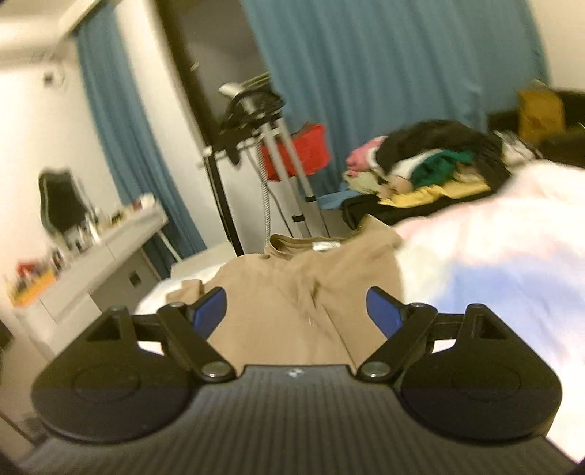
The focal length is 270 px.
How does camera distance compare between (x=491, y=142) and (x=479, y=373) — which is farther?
(x=491, y=142)

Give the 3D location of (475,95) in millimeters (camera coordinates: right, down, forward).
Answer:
(963, -712, 1109)

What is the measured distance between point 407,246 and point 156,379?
1.630ft

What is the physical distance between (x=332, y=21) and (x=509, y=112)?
1129 mm

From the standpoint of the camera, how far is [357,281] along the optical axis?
0.429m

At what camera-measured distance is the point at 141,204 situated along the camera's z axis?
1609mm

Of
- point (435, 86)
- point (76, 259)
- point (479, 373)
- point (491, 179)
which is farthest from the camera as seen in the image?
point (435, 86)

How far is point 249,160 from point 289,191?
0.690 m

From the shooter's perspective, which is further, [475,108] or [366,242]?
[475,108]

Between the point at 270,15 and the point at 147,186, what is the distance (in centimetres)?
137.4

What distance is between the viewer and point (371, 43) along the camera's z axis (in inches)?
45.83

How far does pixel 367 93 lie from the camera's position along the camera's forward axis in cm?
130.8

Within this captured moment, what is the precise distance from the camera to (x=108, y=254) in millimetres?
1180

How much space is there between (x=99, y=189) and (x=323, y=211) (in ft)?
5.138

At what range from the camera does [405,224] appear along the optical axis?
0.566m

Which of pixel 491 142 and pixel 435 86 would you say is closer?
pixel 491 142

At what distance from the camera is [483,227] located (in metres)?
0.426

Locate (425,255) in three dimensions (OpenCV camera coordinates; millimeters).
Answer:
(227, 51, 444)

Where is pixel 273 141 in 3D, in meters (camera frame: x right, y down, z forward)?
(-0.089, -0.322, 0.985)

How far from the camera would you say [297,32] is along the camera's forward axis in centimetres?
117.8

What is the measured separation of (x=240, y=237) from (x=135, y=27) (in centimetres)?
178.9

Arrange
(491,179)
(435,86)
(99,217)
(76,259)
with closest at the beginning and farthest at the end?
(491,179) < (76,259) < (435,86) < (99,217)

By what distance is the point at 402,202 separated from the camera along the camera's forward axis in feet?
3.414
